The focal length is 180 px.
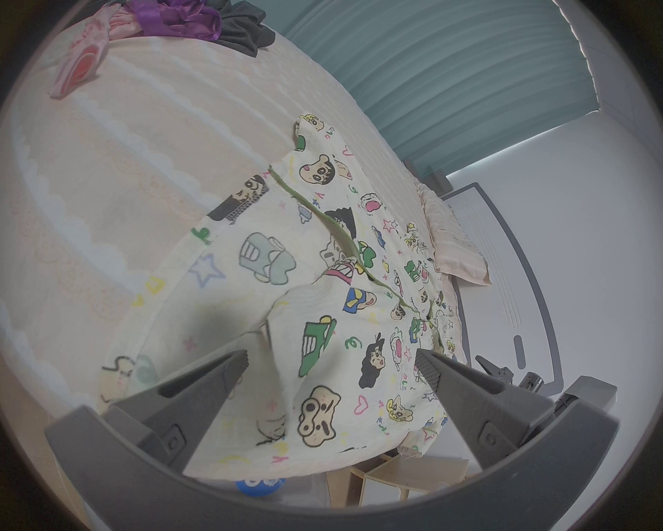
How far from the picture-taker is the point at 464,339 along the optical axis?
73.3 cm

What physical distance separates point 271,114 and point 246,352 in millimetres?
292

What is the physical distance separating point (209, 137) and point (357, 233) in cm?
21.0

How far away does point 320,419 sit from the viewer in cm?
11.8

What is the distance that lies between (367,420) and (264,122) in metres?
0.373

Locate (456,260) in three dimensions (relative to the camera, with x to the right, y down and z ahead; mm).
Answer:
(574, -22, 715)

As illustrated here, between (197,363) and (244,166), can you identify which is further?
(244,166)

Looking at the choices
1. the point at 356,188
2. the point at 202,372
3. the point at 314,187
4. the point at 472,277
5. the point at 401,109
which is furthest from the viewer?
the point at 401,109

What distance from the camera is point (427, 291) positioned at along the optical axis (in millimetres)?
409

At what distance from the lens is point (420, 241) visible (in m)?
0.573

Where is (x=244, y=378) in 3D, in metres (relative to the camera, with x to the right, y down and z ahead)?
(-0.053, 0.069, 0.093)

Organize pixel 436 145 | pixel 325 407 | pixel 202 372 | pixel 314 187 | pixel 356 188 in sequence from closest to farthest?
pixel 202 372 < pixel 325 407 < pixel 314 187 < pixel 356 188 < pixel 436 145

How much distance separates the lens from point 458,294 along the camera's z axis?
0.878 metres

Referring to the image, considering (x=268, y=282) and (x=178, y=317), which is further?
(x=268, y=282)

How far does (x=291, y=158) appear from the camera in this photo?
0.193m

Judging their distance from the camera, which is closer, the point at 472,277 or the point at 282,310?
the point at 282,310

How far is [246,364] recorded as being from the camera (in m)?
0.093

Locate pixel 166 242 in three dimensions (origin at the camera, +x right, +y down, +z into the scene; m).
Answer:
(-0.099, -0.014, 0.084)

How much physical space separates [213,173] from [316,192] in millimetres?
111

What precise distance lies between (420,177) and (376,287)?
1.771m

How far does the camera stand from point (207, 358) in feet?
0.268

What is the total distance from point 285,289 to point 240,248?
46 mm

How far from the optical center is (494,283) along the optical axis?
75.2 cm
